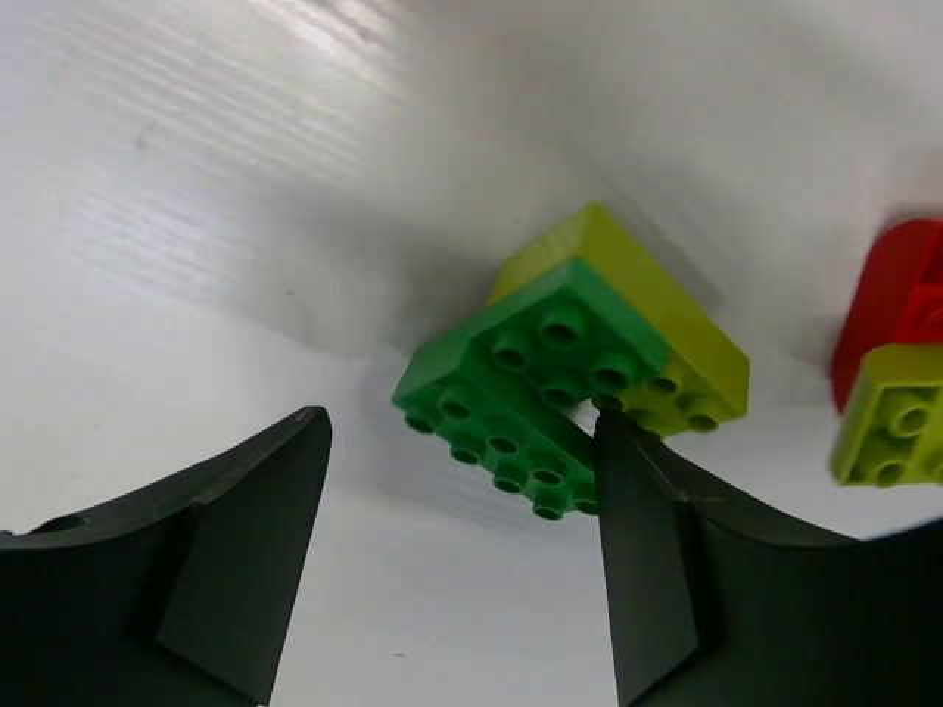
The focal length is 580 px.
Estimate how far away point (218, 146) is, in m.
0.137
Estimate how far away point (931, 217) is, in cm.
15.1
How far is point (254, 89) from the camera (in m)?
0.131
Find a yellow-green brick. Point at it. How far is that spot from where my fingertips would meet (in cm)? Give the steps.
Where the fingertips would meet: at (447, 423), depth ≈ 14.9 cm
Yellow-green brick: at (889, 445), depth ≈ 14.0 cm
Forward = object depth − fingertip depth = 14.0 − 14.9 = -0.9 cm
Right of the fingertips ≈ 10.8 cm
Down from the fingertips ≈ 0.5 cm
Total distance = √(forward² + right² + down²) = √((-0.9)² + 10.8² + 0.5²) = 10.8 cm
